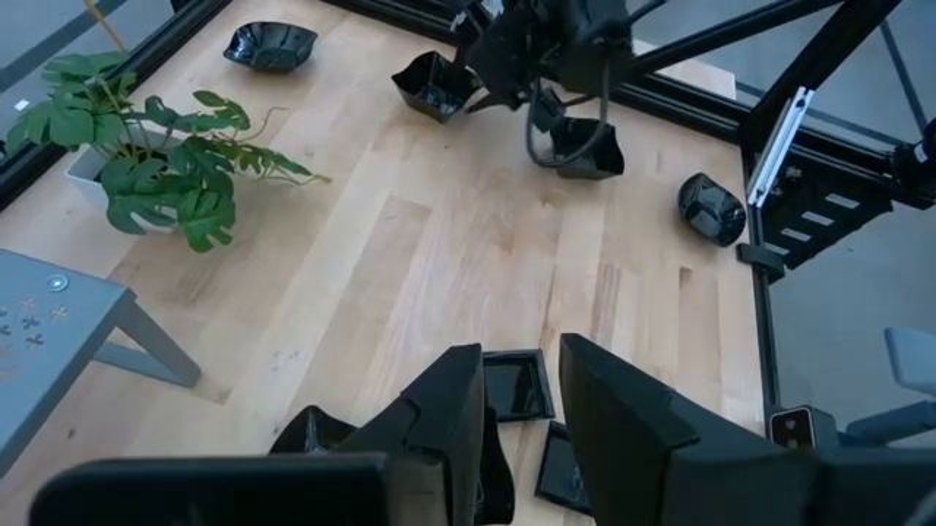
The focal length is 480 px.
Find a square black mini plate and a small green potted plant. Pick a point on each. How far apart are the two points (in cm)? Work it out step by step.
Square black mini plate: pixel (518, 393), depth ≈ 41.4 cm
Small green potted plant: pixel (151, 173), depth ≈ 34.0 cm
Gap in the image plane ≈ 32.7 cm
Depth gap = 41.4 − 34.0 = 7.4 cm
Straight-line distance = √(gap in the image plane² + depth gap²) = √(32.7² + 7.4²) = 33.5 cm
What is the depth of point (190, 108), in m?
0.51
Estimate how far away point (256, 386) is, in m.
0.38
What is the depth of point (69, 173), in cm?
36.8
